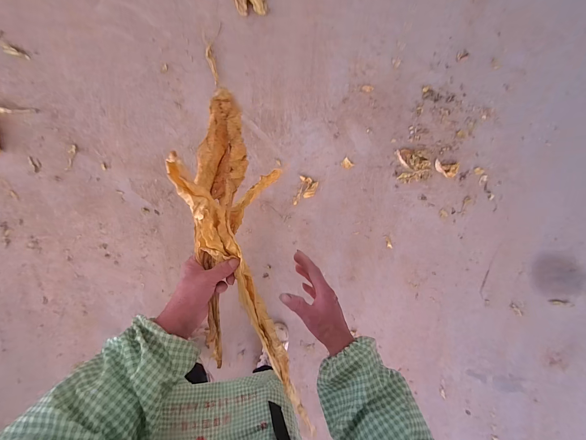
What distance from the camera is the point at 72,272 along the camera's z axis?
0.963 metres

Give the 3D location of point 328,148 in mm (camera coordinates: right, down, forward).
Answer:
(145, -290, 1047)

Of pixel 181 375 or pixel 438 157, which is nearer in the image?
pixel 181 375

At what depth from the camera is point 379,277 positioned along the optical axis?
3.546ft

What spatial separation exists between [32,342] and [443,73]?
6.371 ft

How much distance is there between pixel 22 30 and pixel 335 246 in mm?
1406

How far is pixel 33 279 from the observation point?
94.6 centimetres

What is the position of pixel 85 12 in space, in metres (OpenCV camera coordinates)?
(-0.772, -0.771, 0.965)

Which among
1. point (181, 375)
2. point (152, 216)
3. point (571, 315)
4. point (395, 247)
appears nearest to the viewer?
point (181, 375)

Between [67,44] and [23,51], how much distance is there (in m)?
0.150

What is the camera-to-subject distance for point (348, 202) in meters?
1.050

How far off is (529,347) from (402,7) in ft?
5.203

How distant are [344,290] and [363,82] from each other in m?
0.852

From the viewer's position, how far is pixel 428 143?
1.101 metres

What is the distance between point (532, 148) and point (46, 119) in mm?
2006

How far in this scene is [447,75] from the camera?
112.0 centimetres

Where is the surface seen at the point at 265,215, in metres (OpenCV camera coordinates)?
(-0.108, -0.016, 1.012)

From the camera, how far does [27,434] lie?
24.1 cm

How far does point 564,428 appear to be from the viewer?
1.178m

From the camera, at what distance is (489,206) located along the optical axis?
1149 millimetres

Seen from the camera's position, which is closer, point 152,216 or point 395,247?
point 152,216

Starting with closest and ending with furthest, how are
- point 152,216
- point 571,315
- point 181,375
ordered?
point 181,375
point 152,216
point 571,315

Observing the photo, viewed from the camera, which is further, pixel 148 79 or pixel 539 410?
pixel 539 410
